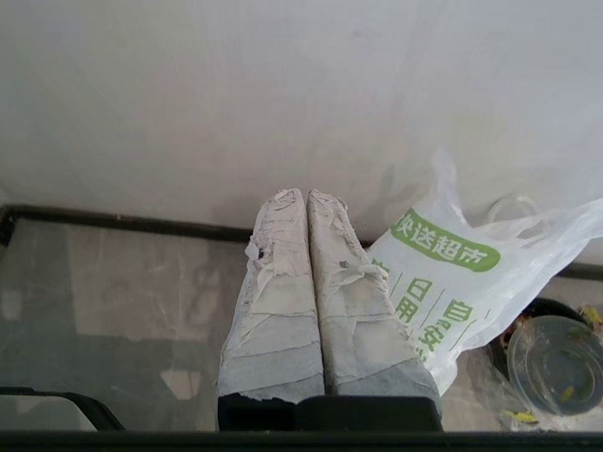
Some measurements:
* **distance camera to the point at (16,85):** 44 cm.
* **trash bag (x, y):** (450,282)
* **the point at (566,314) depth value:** 72 cm.
